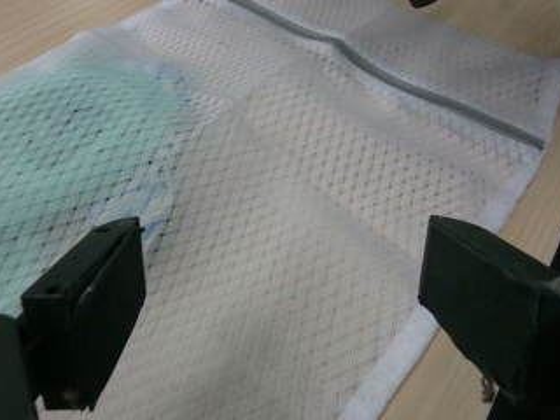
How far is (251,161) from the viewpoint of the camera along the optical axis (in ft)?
0.69

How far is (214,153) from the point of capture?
21.1 cm

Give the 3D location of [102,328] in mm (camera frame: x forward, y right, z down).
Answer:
(73, -35, 24)

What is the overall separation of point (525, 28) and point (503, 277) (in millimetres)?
320

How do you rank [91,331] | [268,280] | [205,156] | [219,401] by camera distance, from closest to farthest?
[91,331], [219,401], [268,280], [205,156]

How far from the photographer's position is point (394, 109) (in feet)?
0.81

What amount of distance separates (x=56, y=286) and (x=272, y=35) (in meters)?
0.26

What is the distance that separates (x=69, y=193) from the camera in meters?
0.18

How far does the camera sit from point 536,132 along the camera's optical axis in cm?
23.8

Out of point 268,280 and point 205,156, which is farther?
point 205,156

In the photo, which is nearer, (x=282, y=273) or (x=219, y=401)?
(x=219, y=401)

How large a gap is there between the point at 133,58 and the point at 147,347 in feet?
0.64

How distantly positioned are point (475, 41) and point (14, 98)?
313 millimetres

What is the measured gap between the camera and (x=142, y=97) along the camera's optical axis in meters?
0.21

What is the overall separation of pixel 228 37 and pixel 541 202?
228 mm

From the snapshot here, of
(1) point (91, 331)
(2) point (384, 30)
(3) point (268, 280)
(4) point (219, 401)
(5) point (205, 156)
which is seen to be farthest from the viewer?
(2) point (384, 30)

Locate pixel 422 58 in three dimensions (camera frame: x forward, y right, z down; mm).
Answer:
(278, 101, -108)

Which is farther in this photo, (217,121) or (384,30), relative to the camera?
(384,30)

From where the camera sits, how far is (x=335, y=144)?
0.22 metres

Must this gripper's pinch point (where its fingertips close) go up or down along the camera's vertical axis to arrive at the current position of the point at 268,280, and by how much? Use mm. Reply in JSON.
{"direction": "down", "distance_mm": 25}

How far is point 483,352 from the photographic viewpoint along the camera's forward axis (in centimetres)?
7.9

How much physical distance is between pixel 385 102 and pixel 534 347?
207mm

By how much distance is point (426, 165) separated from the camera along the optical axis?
0.22 meters

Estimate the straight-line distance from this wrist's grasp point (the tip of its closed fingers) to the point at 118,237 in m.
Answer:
0.05

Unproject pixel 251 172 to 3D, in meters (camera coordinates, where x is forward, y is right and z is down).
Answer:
(0.208, -0.016, -0.021)

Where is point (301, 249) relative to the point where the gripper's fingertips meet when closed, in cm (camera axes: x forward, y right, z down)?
(7.2, 0.9, 1.2)

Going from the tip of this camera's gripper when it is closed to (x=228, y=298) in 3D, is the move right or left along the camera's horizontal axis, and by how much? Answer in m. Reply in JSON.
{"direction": "left", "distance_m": 0.025}
